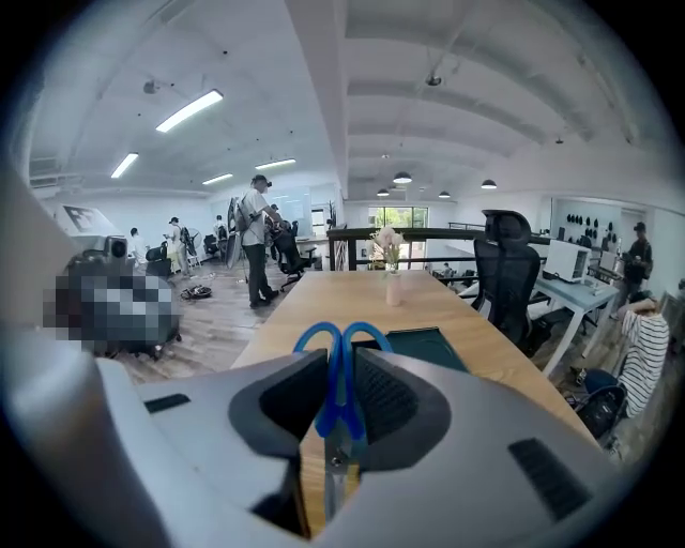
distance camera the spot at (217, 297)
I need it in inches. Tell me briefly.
The distance from the camera to the spot at (217, 297) is 96.5 inches.
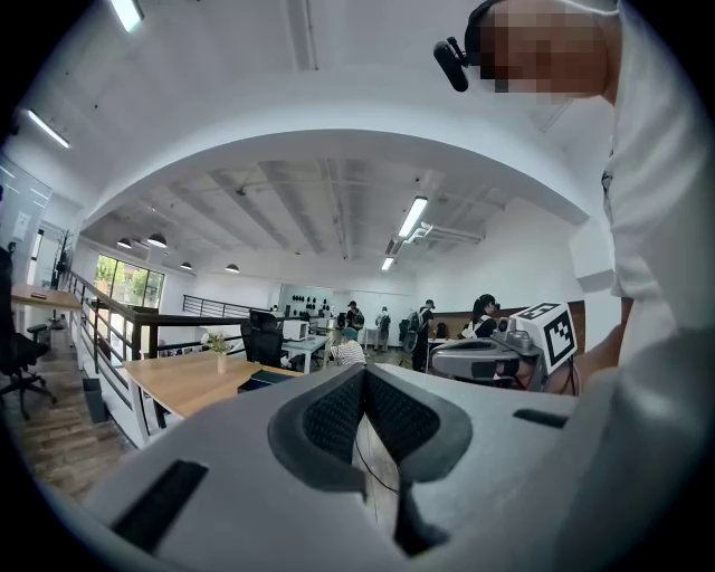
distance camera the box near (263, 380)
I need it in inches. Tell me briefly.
The distance from the camera to the box near (263, 380) is 29.9 inches.
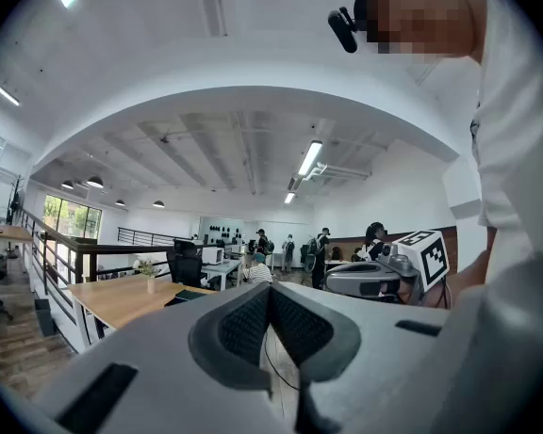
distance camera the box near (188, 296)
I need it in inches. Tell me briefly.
The distance from the camera to the box near (188, 296) is 31.0 inches.
